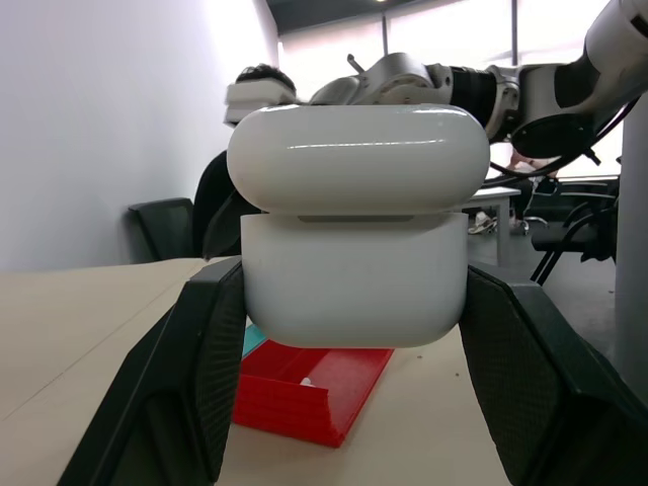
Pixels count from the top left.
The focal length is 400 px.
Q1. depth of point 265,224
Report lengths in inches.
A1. Approx. 3.4 inches

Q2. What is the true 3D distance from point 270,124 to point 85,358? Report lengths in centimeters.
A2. Approx. 43.3 centimeters

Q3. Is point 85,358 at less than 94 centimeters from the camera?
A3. Yes

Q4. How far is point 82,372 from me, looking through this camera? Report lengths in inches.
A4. Approx. 15.0 inches

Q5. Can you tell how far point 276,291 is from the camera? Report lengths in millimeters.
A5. Approx. 87 millimeters

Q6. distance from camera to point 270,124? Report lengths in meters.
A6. Approx. 0.079 meters

